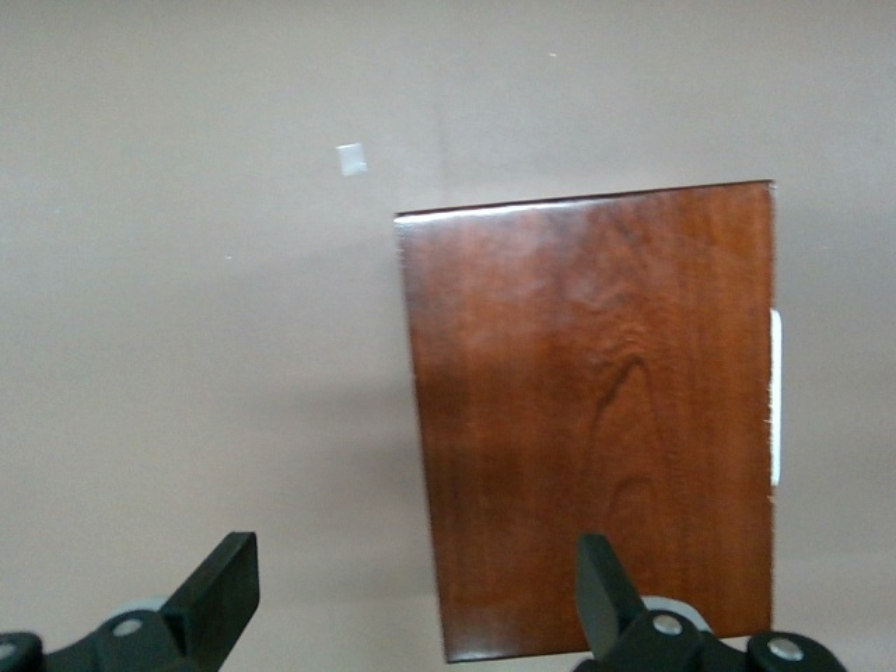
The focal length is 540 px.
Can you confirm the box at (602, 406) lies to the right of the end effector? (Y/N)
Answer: Y.
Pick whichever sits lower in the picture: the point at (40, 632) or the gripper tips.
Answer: The point at (40, 632).
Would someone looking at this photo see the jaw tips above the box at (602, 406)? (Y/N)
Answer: N.
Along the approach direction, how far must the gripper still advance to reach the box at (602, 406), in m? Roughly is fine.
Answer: Approx. 0.22 m.
